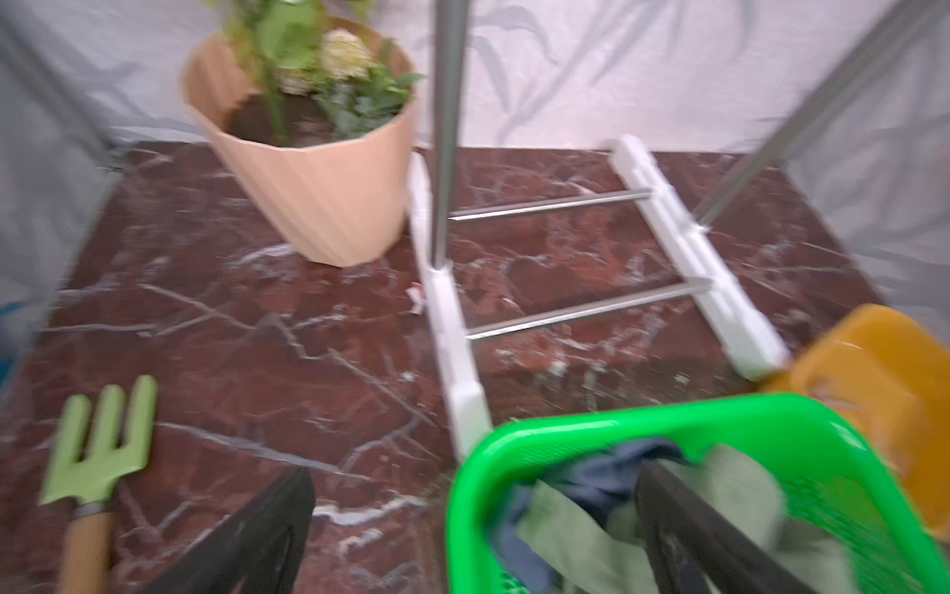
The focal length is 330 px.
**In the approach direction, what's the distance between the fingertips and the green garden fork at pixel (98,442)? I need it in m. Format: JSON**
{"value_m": 0.146}

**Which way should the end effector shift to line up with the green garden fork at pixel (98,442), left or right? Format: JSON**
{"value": "left"}

